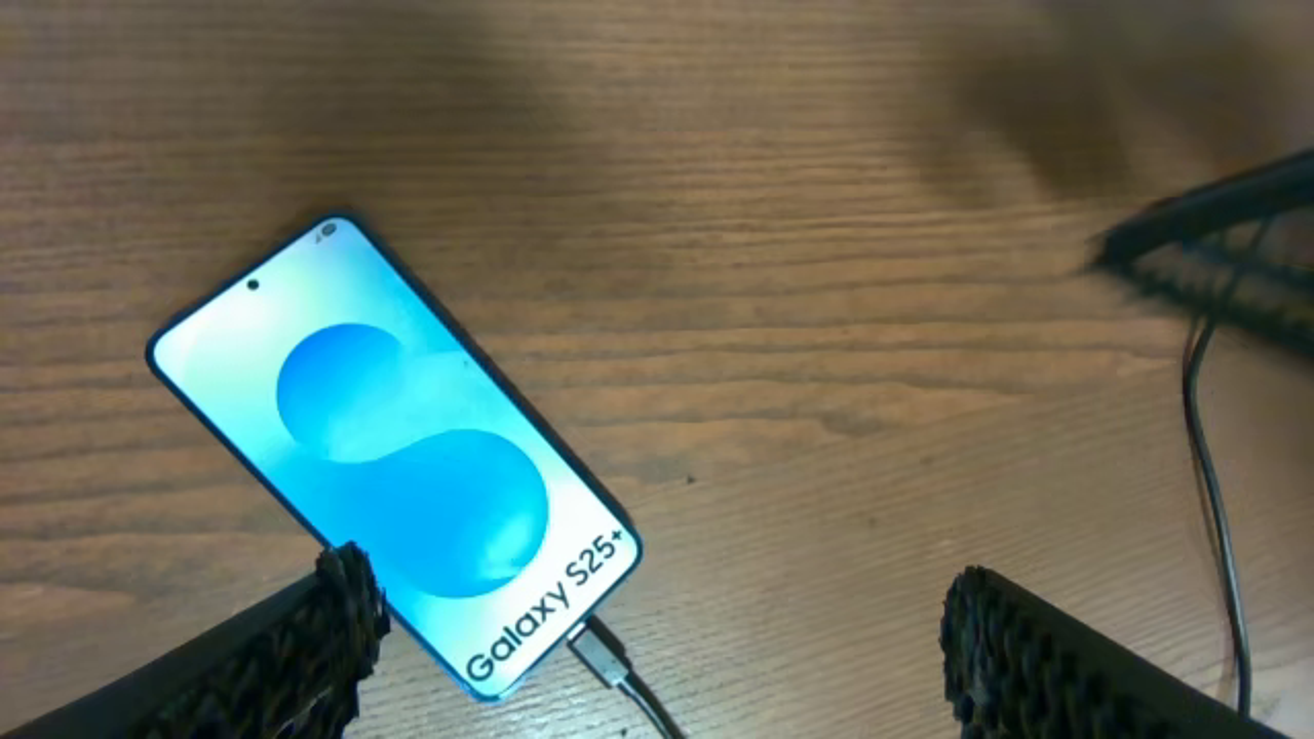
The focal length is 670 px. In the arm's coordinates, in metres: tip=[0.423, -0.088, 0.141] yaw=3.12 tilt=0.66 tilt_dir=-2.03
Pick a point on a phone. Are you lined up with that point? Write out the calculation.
Phone: at (321, 362)
Going straight down, the gripper lands at: (529, 517)
Gap right in the picture ≈ -0.068 m
Gap up in the picture ≈ 0.050 m
Picture right, in the arm's axes = (cos(yaw), sin(yaw)) = (cos(3.12), sin(3.12)) = (-1.000, 0.022)
Picture up, in the arm's axes = (-sin(yaw), cos(yaw)) = (-0.022, -1.000)
Move = gap right * picture right + gap up * picture up = -0.068 * (-1.000, 0.022) + 0.050 * (-0.022, -1.000) = (0.067, -0.051) m
Goal = tip + move = (0.423, -0.088) + (0.067, -0.051) = (0.490, -0.139) m
Distance to move = sqrt(0.067^2 + (-0.051)^2) = 0.084 m
Lined up (within 0.02 m)? 0.084 >= 0.02, so no
